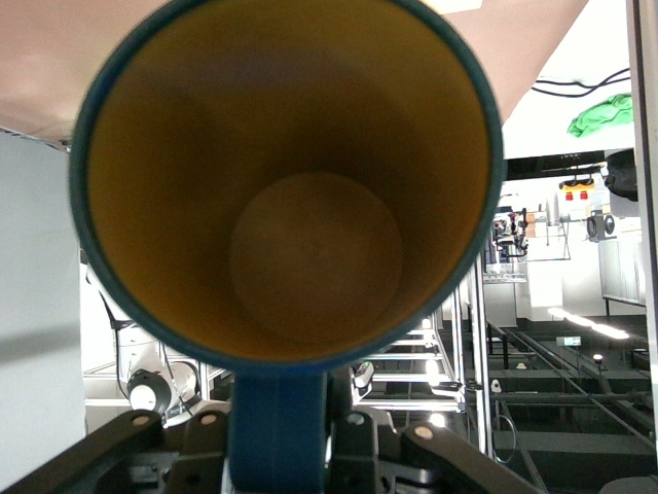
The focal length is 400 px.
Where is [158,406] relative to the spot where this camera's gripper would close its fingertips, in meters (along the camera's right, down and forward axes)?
(-0.392, 0.297, 0.756)

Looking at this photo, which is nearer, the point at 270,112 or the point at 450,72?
the point at 450,72

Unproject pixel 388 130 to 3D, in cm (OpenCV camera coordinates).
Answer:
(1.6, -3.5, 11.4)

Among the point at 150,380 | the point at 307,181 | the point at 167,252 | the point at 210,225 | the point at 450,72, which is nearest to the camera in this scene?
the point at 450,72

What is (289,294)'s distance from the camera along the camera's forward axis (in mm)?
148

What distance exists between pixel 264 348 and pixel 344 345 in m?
0.023

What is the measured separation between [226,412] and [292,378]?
0.034 metres

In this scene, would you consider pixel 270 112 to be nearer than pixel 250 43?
No

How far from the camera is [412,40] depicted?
82mm

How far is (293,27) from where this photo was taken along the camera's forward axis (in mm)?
88

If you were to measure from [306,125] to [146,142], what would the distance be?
5.0 centimetres

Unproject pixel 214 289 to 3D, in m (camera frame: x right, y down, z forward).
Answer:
(-0.037, 0.012, 0.124)

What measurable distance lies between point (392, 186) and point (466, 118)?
0.052m

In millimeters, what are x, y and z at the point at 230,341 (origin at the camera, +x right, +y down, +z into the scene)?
(-22, 19, 86)

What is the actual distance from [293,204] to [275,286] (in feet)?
0.103

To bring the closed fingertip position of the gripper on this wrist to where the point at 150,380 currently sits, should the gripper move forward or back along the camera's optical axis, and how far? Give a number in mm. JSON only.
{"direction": "forward", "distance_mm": 774}

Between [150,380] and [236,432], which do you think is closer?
[236,432]

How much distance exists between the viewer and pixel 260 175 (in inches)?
5.58

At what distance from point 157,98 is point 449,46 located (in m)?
0.064

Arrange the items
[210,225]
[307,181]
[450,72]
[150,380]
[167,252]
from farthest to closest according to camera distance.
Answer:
1. [150,380]
2. [307,181]
3. [210,225]
4. [167,252]
5. [450,72]

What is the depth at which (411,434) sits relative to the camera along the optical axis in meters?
0.109

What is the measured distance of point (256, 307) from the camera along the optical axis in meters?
0.147

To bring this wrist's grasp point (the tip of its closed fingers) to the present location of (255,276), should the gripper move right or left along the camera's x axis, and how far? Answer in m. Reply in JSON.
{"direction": "left", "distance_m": 0.018}

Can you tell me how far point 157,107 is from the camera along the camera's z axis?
0.091 meters

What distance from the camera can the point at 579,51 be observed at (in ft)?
2.354

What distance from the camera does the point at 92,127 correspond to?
7.7cm

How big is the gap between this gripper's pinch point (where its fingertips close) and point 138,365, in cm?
97.6
